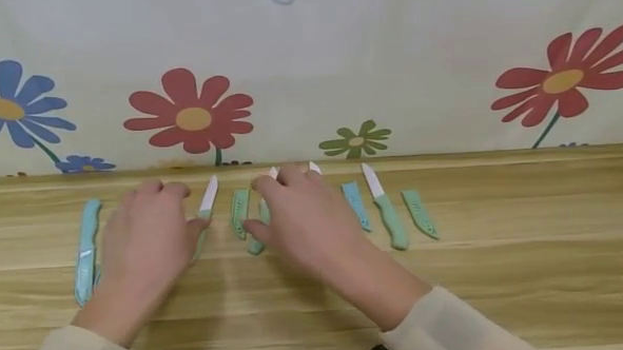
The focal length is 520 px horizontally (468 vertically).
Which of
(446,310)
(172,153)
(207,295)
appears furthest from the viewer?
(172,153)

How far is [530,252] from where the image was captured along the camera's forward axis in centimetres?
60.5

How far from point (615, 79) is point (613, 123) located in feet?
0.30

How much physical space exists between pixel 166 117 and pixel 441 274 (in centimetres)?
36.5

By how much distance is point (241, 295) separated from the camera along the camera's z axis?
0.56 metres

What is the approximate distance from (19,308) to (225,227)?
0.24 metres

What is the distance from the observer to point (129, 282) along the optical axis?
405mm

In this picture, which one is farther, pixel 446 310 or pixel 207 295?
pixel 207 295

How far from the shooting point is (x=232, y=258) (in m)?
0.59

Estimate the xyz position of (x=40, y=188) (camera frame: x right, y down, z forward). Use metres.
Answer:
(-0.359, 0.019, 0.656)

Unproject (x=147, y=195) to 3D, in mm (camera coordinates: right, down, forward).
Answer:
(-153, 22, 469)

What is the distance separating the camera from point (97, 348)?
1.209 feet

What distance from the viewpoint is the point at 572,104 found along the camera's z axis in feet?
2.20

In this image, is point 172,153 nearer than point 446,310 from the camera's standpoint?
No

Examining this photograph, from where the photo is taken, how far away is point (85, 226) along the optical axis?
58.9 cm

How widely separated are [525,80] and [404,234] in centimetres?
23.7

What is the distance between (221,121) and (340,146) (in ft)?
0.54

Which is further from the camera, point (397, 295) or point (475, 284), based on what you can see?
point (475, 284)

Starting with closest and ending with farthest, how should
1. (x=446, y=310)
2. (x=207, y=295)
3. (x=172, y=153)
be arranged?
(x=446, y=310), (x=207, y=295), (x=172, y=153)

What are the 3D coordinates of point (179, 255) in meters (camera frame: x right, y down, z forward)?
(-0.116, 0.078, 0.442)

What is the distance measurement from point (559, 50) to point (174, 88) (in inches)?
16.31

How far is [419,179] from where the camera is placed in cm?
68.1

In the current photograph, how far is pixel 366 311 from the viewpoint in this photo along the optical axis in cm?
43.1
